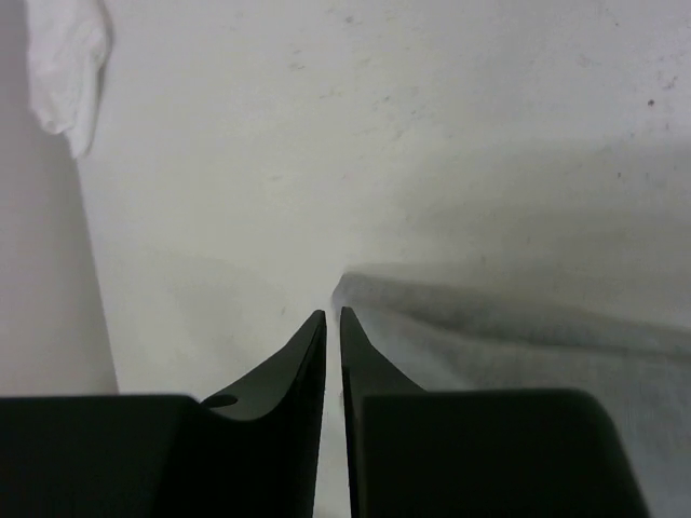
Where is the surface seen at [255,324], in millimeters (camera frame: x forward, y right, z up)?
(308, -67, -45)

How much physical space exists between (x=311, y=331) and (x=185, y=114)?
0.866ft

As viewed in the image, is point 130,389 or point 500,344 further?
point 130,389

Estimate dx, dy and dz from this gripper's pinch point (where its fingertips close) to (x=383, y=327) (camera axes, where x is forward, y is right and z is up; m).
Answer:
(0.061, 0.023, -0.013)

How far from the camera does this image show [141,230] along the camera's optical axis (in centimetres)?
41.8

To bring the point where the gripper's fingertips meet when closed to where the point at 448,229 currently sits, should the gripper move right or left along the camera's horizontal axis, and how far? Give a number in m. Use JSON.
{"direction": "right", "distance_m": 0.049}

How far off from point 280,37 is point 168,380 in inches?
14.22

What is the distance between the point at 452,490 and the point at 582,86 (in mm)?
153

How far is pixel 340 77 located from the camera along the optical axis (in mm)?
211

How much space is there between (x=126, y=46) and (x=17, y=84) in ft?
0.899

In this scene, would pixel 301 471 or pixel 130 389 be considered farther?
pixel 130 389

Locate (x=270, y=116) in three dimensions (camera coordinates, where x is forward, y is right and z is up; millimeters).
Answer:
(253, -46, 88)

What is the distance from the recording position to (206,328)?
0.363 m

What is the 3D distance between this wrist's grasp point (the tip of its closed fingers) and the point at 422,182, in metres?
0.079

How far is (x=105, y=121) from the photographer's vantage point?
1.422 ft

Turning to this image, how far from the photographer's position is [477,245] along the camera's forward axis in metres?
0.178

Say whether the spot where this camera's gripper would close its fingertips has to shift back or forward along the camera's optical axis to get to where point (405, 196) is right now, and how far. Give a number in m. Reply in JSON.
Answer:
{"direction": "forward", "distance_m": 0.049}

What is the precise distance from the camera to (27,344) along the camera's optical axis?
1.835 ft

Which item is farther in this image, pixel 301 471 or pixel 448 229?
pixel 448 229

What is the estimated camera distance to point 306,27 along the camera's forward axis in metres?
0.220

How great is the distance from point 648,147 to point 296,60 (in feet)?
0.567

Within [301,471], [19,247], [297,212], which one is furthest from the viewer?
[19,247]

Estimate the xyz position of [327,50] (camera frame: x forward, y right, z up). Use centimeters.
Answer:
(21.3, -1.0, 10.7)

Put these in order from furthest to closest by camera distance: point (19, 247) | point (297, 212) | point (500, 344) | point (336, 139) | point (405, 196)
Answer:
point (19, 247), point (297, 212), point (336, 139), point (405, 196), point (500, 344)

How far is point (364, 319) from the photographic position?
220 mm

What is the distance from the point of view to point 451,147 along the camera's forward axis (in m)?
0.178
